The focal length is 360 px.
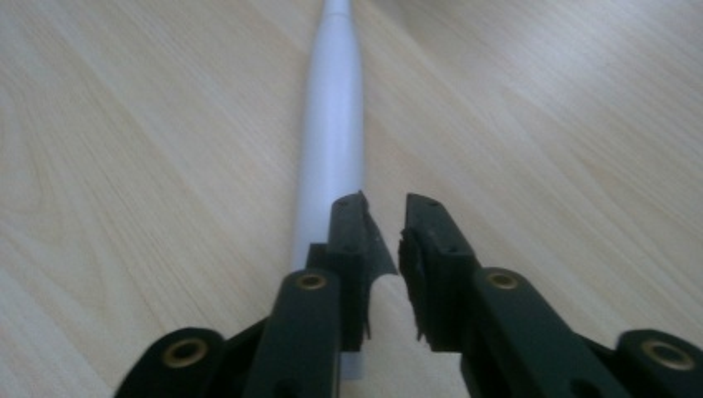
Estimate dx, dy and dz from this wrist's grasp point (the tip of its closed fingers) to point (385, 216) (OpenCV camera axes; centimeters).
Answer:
(0.6, -0.1, 3.8)

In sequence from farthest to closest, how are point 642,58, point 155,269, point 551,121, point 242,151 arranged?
point 642,58
point 551,121
point 242,151
point 155,269

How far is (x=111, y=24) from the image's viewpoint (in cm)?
17.0

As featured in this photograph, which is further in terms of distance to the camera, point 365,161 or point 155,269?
point 365,161

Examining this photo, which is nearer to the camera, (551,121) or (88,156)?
(88,156)

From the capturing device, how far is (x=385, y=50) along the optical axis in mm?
184

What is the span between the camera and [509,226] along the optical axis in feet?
0.513

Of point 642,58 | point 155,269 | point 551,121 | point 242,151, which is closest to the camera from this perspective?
point 155,269

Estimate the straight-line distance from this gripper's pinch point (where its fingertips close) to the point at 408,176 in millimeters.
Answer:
53

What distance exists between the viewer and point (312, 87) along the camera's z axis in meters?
0.156

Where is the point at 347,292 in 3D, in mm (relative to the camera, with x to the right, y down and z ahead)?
(-1, 20, 77)

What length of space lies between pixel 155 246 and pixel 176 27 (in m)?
0.109

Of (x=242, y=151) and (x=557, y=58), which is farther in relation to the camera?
(x=557, y=58)

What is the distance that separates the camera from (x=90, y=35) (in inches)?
6.57

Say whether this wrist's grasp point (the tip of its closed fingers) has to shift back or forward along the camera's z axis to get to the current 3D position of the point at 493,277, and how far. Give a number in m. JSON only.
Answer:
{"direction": "back", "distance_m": 0.041}

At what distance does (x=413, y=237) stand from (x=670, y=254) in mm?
148

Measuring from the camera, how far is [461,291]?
0.248 feet

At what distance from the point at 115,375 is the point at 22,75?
0.135 meters

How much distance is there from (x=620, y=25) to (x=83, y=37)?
293 millimetres

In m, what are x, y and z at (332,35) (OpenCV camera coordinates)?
(-0.008, -0.076, 0.167)

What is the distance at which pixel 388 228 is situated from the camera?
0.147 m

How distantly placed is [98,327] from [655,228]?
235 mm

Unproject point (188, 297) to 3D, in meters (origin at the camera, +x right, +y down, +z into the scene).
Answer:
(-0.059, 0.036, 0.131)

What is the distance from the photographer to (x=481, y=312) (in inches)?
2.55

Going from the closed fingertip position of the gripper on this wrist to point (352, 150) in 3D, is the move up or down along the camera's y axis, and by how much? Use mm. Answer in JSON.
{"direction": "up", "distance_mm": 27}

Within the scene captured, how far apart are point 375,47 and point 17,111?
6.35 inches

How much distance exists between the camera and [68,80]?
15.7 centimetres
